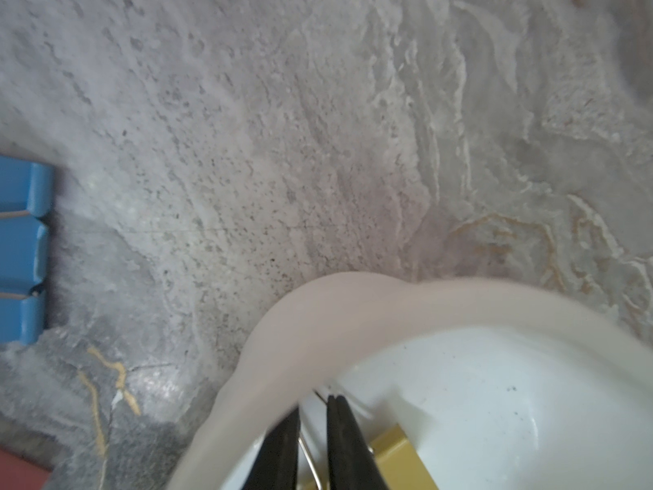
Operator: Say which is more distant from the camera: the spot at (x=235, y=71) or the spot at (x=616, y=185). Reply in plain English.
Robot: It would be the spot at (x=616, y=185).
Operator: Report the depth value at the spot at (x=275, y=275). Reply in plain English.
Robot: I'd say 9.6 centimeters.
Operator: Which is the more faraway one, the spot at (x=555, y=125) or the spot at (x=105, y=267)? Reply in plain English.
Robot: The farther one is the spot at (x=555, y=125).
